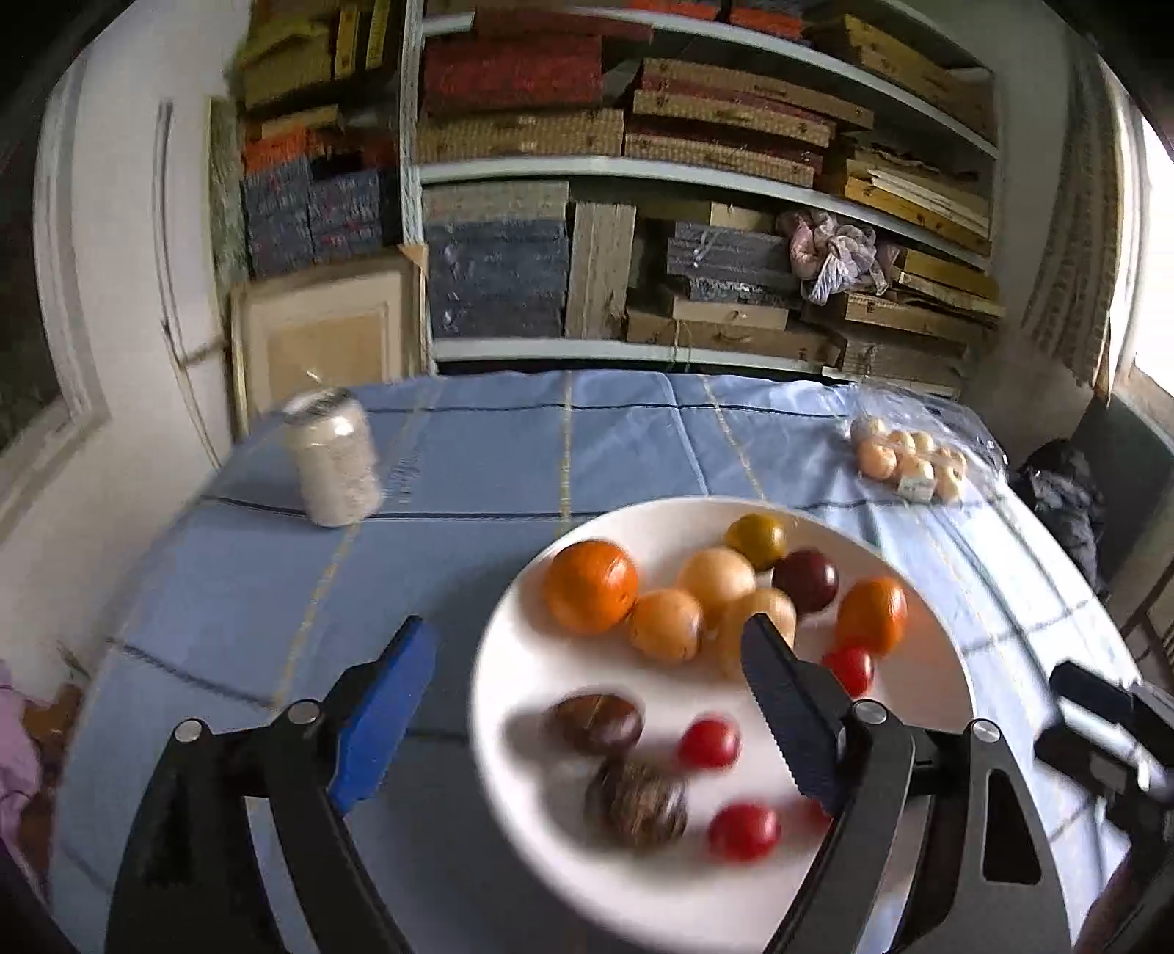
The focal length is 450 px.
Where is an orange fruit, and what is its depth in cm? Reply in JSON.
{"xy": [588, 588], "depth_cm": 20.4}
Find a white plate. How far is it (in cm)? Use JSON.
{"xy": [572, 862], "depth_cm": 12.2}
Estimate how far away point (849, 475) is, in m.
0.38
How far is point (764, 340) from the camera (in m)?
1.18
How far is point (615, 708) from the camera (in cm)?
16.8
